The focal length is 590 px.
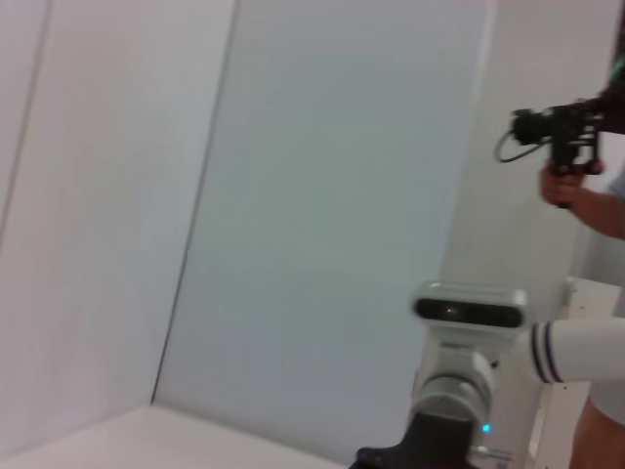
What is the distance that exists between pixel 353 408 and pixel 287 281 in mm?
211

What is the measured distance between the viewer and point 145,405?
89.0 cm

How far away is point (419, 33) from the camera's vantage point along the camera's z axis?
909mm

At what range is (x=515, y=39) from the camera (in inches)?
77.29

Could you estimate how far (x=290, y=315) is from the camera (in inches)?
35.66

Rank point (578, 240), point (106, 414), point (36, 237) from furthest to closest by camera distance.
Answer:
1. point (578, 240)
2. point (106, 414)
3. point (36, 237)

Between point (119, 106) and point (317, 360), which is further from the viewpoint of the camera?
point (317, 360)

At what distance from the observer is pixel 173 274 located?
913 millimetres

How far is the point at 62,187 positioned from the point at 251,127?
0.380 meters

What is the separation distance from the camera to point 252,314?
91.5 cm

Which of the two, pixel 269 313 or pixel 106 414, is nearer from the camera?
pixel 106 414

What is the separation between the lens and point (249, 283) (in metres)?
0.920

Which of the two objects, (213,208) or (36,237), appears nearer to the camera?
(36,237)

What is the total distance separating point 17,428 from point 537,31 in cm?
190.3

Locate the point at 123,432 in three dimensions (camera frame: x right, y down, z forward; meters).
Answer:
(-0.234, 0.250, 0.770)

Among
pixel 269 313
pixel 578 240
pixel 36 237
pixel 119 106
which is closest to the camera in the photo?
pixel 36 237

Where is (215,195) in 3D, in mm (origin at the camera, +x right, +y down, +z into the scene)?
(-143, -66, 941)

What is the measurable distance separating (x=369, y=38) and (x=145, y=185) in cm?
41.1

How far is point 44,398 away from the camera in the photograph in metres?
0.666

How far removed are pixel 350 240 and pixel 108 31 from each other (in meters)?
0.443

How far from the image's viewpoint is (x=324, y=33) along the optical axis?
3.048 feet

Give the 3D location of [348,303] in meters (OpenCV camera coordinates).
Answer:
(0.064, 0.100, 0.896)

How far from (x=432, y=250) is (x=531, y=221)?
3.839ft
